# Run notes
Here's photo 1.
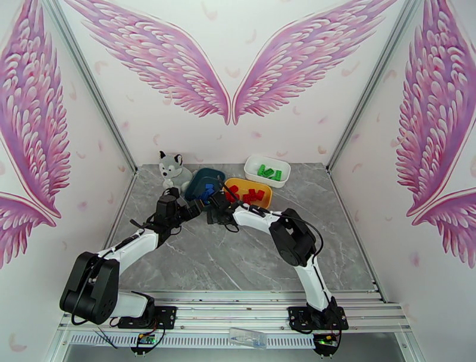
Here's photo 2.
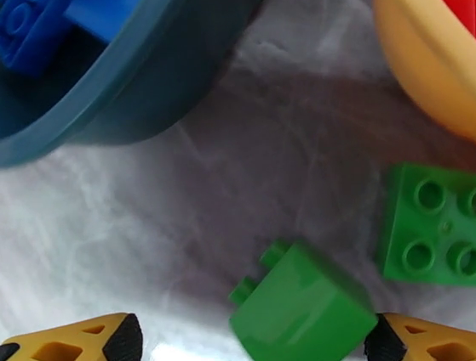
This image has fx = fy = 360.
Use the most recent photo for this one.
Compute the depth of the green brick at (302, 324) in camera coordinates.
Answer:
~8.3 cm
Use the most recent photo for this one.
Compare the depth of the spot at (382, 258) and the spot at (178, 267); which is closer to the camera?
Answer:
The spot at (382, 258)
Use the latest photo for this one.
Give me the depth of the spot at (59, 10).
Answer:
~11.0 cm
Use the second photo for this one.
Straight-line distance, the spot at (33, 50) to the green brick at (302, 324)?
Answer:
~13.2 cm
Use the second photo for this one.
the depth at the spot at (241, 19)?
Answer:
~9.9 cm
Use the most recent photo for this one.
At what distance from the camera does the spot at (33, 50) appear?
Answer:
~11.5 cm
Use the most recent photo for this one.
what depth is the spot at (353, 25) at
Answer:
~10.7 cm
